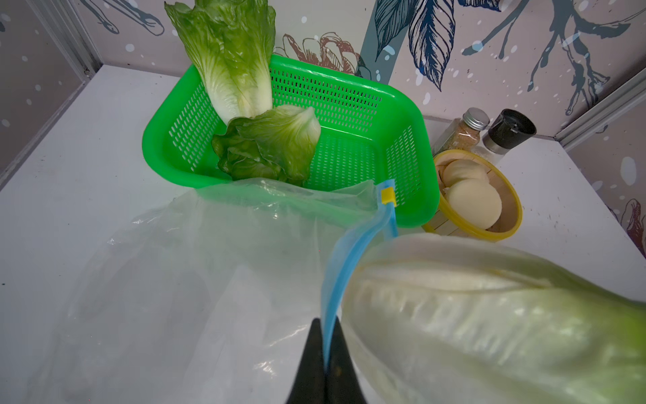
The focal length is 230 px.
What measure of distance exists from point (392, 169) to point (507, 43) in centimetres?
39.7

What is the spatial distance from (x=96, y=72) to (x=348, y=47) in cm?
52.5

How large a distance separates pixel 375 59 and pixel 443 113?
0.251 meters

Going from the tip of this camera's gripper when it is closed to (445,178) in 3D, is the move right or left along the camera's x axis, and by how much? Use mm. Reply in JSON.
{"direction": "right", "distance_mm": 222}

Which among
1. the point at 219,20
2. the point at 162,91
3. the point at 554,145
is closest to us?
the point at 219,20

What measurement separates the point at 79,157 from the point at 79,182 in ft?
0.156

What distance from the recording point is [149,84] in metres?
0.437

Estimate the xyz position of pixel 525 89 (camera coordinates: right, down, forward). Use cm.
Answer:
(52.6, -26.0, 58.2)

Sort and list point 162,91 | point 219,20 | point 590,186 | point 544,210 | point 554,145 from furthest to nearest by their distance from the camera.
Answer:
point 554,145 → point 590,186 → point 544,210 → point 162,91 → point 219,20

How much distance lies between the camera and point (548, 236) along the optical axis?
1.459ft

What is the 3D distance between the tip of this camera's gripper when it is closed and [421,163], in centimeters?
30.3

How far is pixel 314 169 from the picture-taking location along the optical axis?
0.408 metres

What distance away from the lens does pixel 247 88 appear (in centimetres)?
33.7

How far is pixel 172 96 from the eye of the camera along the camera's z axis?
298 mm

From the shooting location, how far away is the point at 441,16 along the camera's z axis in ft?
1.485

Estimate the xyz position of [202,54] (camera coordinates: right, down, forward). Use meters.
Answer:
(-0.159, -0.179, 0.304)

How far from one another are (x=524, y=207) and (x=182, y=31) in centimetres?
66.5

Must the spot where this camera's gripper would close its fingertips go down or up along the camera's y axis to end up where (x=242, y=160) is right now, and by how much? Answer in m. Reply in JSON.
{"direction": "up", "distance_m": 0.095}

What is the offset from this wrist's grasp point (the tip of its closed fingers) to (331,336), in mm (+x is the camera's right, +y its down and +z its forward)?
(3, -5, -16)

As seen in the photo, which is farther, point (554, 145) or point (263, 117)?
point (554, 145)

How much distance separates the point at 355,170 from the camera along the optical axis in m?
0.426

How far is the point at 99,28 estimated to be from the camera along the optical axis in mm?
432

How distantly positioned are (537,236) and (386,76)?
1.448ft

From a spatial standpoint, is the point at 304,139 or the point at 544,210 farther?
the point at 544,210

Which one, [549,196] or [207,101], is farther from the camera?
[549,196]

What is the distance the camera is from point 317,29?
455 mm

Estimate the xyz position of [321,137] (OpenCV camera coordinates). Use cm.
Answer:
(0.0, -11.0, 44.8)
